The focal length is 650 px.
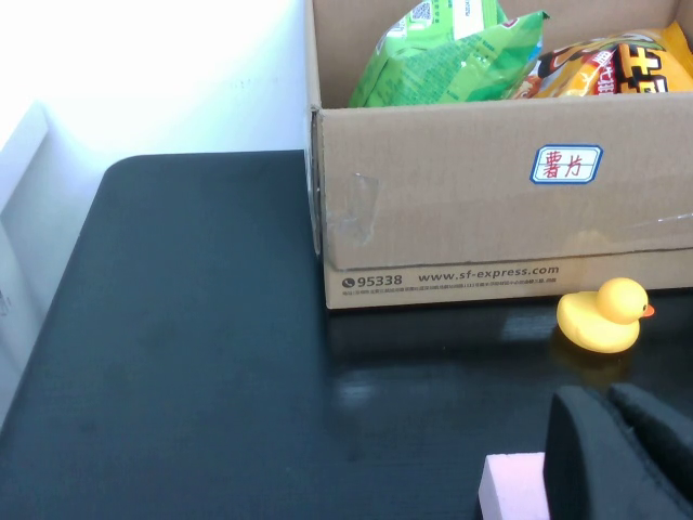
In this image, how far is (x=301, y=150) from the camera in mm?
615

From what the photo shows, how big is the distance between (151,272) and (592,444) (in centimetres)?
42.9

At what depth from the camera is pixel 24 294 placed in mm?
632

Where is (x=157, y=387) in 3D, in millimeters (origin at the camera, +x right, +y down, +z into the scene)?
(-112, 72, 398)

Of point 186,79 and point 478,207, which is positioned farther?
point 186,79

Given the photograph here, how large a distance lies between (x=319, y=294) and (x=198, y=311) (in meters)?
0.084

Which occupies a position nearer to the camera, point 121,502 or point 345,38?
point 121,502

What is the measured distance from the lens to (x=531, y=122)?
1.178 feet

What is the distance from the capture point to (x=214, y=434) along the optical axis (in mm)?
371

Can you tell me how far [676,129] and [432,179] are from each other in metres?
0.136

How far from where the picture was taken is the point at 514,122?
0.359 metres

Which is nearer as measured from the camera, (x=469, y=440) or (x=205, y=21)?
(x=469, y=440)

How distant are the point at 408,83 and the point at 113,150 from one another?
1.034ft

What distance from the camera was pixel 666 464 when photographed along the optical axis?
8.9 cm

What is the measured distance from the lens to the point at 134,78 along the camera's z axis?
56.5 cm

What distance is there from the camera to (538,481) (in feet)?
1.040

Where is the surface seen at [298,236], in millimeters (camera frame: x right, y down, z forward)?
(-34, -25, 511)

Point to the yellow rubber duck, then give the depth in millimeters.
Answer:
[603, 314], 413 millimeters
